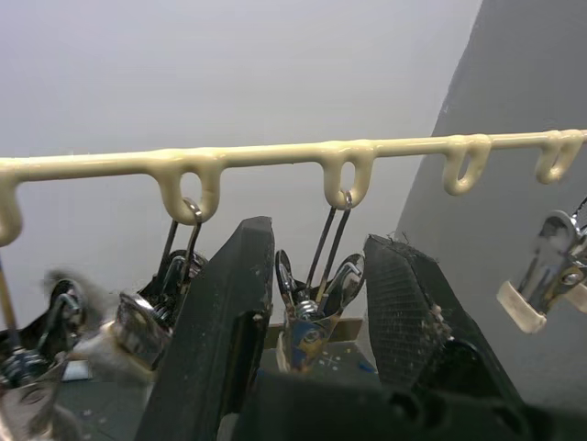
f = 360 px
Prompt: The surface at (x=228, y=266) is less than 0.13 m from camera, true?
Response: Yes.

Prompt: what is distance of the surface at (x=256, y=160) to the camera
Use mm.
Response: 136

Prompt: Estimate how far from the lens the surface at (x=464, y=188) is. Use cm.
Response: 16.3

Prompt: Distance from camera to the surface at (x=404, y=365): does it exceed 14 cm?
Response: No.

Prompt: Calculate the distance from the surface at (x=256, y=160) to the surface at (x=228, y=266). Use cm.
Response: 6.8

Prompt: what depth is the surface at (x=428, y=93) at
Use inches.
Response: 30.7

